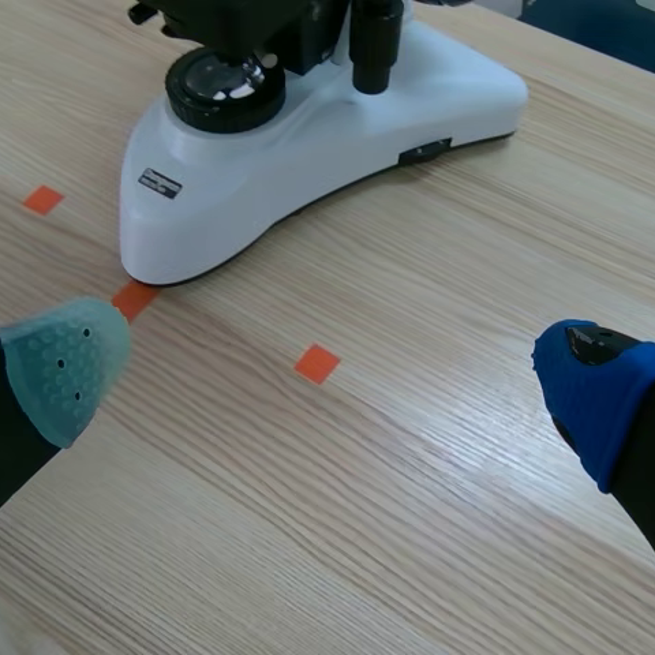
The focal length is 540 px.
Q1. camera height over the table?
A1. 27.6 cm

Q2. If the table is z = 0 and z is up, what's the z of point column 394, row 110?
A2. 5.2 cm

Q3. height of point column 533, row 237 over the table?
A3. 0.0 cm

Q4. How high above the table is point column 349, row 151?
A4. 4.2 cm

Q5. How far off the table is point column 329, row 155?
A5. 4.6 cm

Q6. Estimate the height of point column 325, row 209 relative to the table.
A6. 0.0 cm

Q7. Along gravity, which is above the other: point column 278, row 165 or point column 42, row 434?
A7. point column 42, row 434

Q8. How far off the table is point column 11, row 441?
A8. 18.6 cm

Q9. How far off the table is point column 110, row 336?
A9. 17.7 cm

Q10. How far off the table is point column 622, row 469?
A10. 18.5 cm

